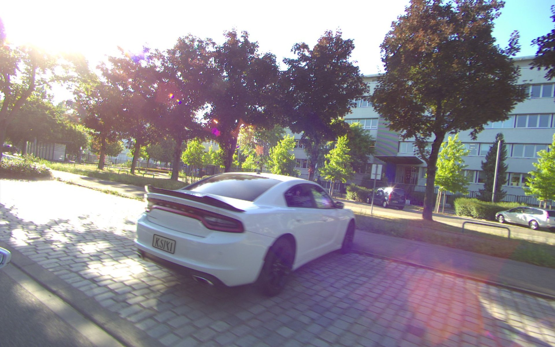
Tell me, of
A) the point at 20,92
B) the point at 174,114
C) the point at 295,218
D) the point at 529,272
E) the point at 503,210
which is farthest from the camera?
the point at 503,210

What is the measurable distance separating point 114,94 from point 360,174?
1450 inches

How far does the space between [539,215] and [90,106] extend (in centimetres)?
4086

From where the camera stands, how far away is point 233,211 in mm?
3001

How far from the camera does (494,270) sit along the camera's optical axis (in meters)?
5.82

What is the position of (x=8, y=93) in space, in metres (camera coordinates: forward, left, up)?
(13.54, 12.82, 4.01)

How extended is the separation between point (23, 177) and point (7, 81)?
177 inches

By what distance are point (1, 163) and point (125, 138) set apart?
15.0 m

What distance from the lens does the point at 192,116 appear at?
1006 inches

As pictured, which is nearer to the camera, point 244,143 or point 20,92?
point 20,92

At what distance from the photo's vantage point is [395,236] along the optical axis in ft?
27.5

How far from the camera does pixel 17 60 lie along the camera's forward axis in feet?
46.5

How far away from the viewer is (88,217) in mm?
7139

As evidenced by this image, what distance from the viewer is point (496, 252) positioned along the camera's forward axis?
728cm

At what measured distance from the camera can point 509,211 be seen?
71.8ft

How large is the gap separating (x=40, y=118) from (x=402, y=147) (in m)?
53.9

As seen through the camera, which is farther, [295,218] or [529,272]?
[529,272]

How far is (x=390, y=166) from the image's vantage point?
41524mm

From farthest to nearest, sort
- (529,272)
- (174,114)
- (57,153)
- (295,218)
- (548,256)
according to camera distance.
1. (57,153)
2. (174,114)
3. (548,256)
4. (529,272)
5. (295,218)

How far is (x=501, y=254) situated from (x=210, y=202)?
778cm

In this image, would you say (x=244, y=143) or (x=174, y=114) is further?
(x=244, y=143)

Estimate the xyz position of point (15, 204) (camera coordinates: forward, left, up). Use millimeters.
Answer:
(7757, 7167, -609)

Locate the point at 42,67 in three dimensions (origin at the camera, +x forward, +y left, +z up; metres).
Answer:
(13.75, 11.37, 5.27)
